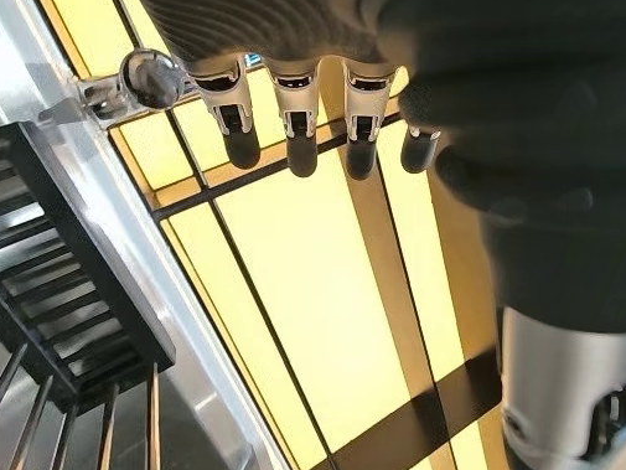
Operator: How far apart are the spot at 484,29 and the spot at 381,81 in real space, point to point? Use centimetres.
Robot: 8.5
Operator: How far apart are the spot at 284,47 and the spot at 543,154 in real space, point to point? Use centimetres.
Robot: 6.2
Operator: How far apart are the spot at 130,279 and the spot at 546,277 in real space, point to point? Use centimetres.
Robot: 36.6
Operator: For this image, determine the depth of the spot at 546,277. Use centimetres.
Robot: 6.1
